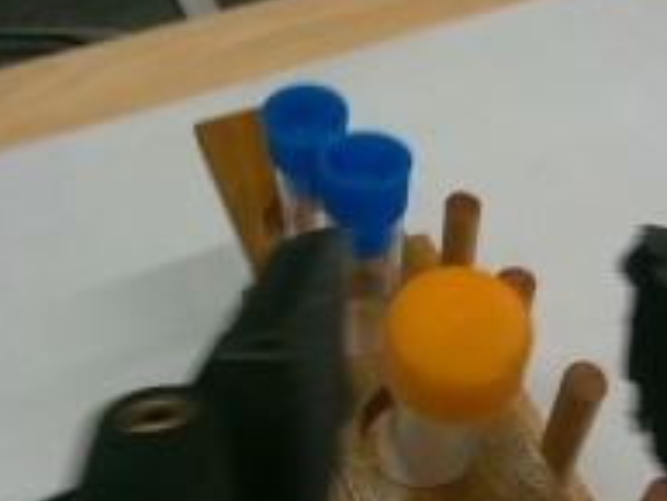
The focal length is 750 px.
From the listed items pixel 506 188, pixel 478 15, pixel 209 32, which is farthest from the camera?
pixel 209 32

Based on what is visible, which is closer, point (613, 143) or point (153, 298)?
point (153, 298)

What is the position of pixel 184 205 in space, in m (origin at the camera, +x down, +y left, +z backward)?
(-0.018, 0.058, -0.308)

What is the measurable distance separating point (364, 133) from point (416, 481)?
63 millimetres

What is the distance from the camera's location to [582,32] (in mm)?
368

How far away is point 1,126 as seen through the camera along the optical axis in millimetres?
384

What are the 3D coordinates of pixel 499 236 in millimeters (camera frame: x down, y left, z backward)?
(-5, -64, -282)

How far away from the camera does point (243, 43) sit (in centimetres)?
41.9

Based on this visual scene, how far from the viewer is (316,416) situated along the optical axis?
0.08 metres

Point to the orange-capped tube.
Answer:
(451, 367)

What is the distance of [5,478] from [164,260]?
0.09 metres

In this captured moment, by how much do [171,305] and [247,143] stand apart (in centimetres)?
9.8

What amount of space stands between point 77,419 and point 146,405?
18.7 centimetres

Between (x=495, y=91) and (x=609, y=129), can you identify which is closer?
(x=609, y=129)

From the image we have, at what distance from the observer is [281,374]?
0.248ft

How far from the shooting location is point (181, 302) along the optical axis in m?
0.28

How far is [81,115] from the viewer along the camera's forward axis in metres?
0.39

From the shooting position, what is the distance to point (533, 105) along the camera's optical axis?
33.3cm
